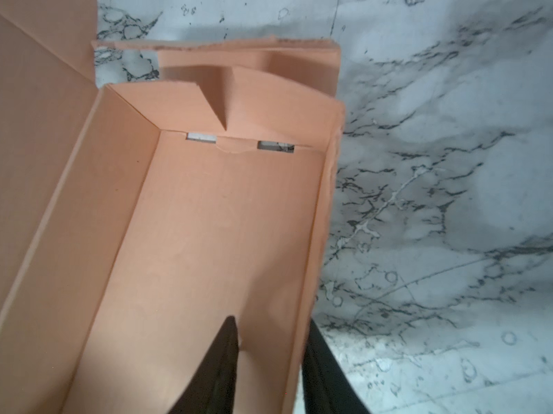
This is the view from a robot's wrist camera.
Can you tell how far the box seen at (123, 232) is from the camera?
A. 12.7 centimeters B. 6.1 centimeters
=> A
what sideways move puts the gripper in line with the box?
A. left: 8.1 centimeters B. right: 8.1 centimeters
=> A
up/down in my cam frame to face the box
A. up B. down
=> A
